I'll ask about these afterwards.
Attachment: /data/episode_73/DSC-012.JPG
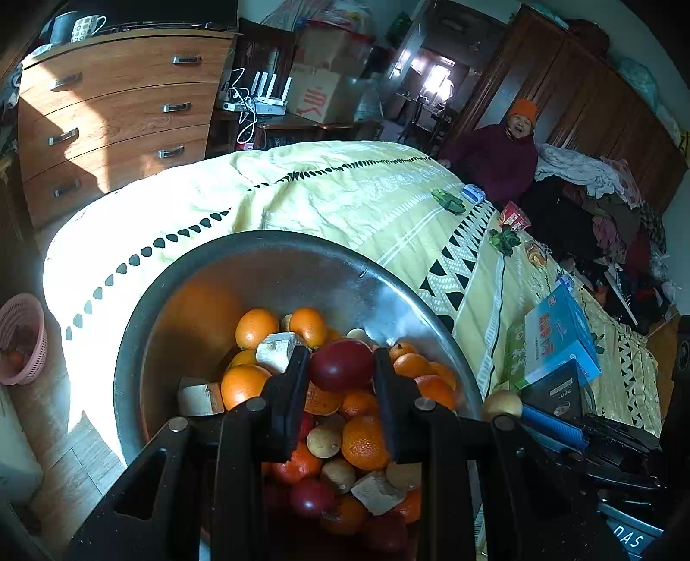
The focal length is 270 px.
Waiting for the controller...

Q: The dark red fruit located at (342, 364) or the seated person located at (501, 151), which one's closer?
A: The dark red fruit
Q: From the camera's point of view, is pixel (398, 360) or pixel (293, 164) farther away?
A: Pixel (293, 164)
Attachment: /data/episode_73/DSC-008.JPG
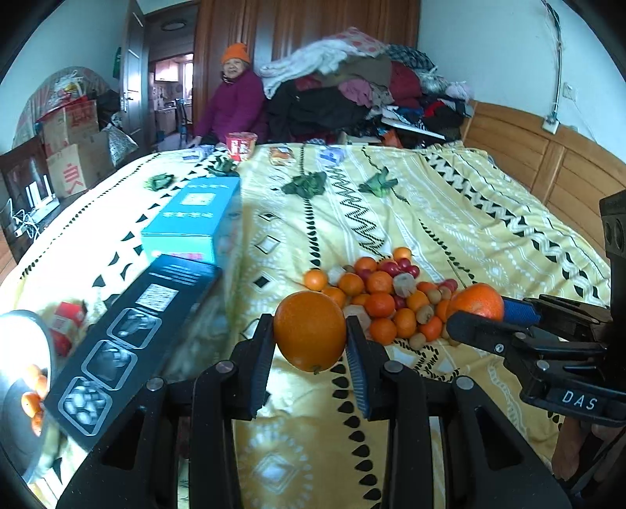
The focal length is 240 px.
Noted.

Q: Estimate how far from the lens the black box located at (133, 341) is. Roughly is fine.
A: 12 centimetres
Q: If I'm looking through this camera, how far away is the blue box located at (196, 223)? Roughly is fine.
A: 22 centimetres
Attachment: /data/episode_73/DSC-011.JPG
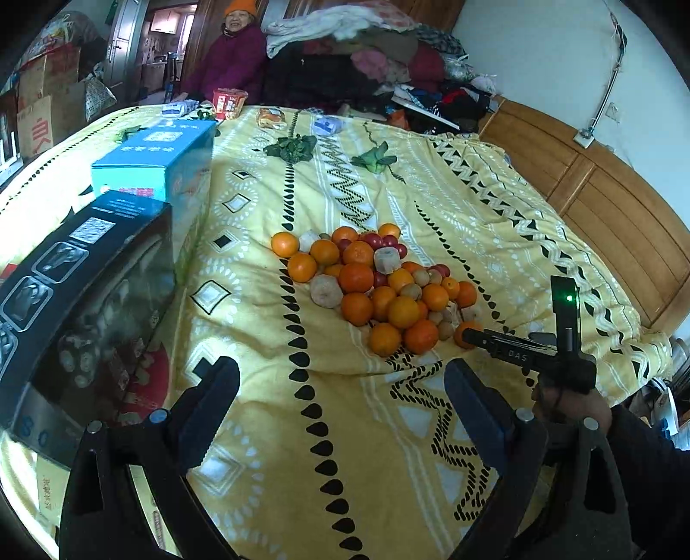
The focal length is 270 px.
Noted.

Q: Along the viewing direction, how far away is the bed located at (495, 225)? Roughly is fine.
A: 63 centimetres
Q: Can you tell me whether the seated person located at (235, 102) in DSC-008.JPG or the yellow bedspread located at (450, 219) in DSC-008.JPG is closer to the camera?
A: The yellow bedspread
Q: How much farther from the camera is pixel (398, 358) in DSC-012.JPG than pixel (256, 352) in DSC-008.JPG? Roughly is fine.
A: 13 centimetres
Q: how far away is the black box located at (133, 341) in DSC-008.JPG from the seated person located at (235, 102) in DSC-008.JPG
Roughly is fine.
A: 155 centimetres
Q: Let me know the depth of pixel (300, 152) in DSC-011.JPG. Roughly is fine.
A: 58 centimetres
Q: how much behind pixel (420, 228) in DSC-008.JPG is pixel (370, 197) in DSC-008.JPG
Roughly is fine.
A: 16 centimetres
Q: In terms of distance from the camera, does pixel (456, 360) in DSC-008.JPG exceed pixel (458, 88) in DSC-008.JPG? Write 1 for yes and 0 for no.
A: 0
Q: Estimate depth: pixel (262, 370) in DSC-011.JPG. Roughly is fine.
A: 22 centimetres
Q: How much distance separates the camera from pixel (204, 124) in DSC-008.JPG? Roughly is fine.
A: 139 centimetres
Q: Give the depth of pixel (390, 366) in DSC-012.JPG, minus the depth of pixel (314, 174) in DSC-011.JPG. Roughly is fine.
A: -47 centimetres
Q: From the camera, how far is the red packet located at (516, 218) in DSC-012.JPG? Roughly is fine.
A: 85 centimetres
